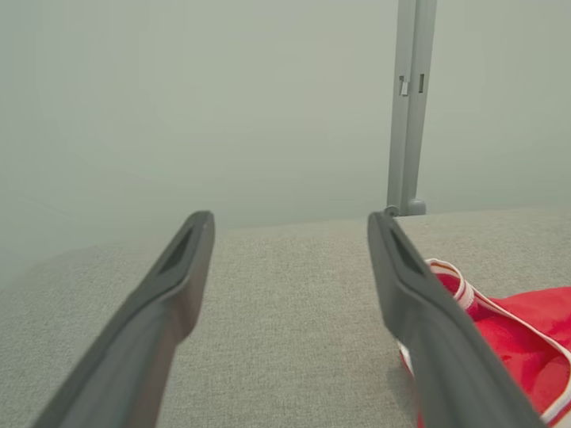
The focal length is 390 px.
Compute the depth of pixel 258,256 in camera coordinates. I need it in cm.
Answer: 44.0 cm or so.
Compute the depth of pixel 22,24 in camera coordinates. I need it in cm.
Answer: 63.2 cm or so.
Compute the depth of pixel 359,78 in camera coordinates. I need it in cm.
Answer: 70.8 cm or so.
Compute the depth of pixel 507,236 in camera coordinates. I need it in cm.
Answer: 44.5 cm or so.
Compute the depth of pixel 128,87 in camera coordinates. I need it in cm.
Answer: 69.0 cm or so.
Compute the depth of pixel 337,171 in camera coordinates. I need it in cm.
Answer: 78.7 cm or so.
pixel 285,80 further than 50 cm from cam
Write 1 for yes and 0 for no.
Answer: 1
